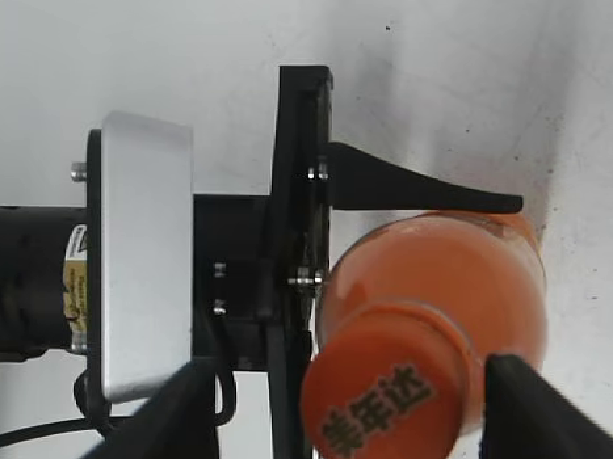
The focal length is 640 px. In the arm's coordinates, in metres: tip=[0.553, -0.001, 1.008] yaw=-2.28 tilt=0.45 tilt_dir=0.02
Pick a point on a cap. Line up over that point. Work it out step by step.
Cap: at (385, 386)
Going straight down, the gripper lands at: (351, 408)
Offset right in the picture ≈ 0.008 m
Offset up in the picture ≈ 0.007 m
Picture right, in the arm's axes = (cos(yaw), sin(yaw)) = (cos(-2.28), sin(-2.28)) = (-0.651, -0.759)
Picture up, in the arm's axes = (-sin(yaw), cos(yaw)) = (0.759, -0.651)
Move = offset right * picture right + offset up * picture up = 0.008 * (-0.651, -0.759) + 0.007 * (0.759, -0.651) = (0.000, -0.011) m
Goal = tip + move = (0.553, -0.001) + (0.000, -0.011) = (0.553, -0.012) m
Distance to move = sqrt(0.000^2 + (-0.011)^2) = 0.011 m
Lined up before moving (within 0.02 m)? 0.011 < 0.02, so yes
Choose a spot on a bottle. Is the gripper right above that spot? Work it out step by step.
Bottle: at (437, 291)
Going straight down, the gripper lands at: (351, 408)
Offset right in the picture ≈ 0.011 m
Offset up in the picture ≈ 0.019 m
Picture right, in the arm's axes = (cos(yaw), sin(yaw)) = (cos(-2.28), sin(-2.28)) = (-0.651, -0.759)
Picture up, in the arm's axes = (-sin(yaw), cos(yaw)) = (0.759, -0.651)
Move = offset right * picture right + offset up * picture up = 0.011 * (-0.651, -0.759) + 0.019 * (0.759, -0.651) = (0.007, -0.021) m
Goal = tip + move = (0.553, -0.001) + (0.007, -0.021) = (0.560, -0.022) m
Distance to move = sqrt(0.007^2 + (-0.021)^2) = 0.022 m
Lined up (within 0.02 m)? 0.022 >= 0.02, so no
